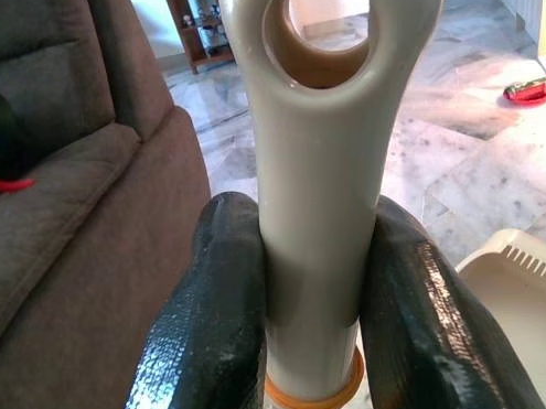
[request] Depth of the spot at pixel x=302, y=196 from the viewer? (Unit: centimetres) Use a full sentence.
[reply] The range from the camera to the spot at pixel x=302, y=196 is 7.0 cm.
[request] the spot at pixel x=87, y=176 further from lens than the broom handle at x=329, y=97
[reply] yes
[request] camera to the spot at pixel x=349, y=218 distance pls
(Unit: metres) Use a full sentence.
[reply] From the lens, the spot at pixel x=349, y=218 is about 0.071 m away.
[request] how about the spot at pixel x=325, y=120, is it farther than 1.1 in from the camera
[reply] yes
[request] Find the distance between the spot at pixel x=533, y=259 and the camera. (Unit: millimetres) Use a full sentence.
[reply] The spot at pixel x=533, y=259 appears at a camera distance of 395 mm.
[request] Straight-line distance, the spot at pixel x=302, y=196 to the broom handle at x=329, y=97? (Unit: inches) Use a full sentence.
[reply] The spot at pixel x=302, y=196 and the broom handle at x=329, y=97 sit about 0.7 in from each other.
